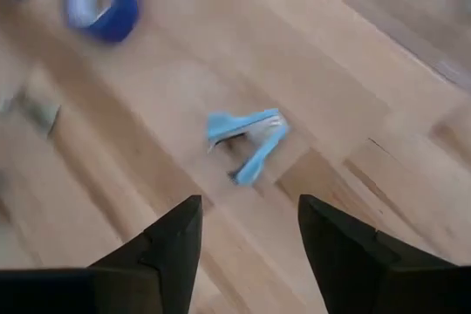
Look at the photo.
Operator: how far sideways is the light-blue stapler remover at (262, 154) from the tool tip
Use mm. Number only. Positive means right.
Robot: +14
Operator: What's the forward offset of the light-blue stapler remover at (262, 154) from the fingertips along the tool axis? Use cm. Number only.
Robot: 8.5
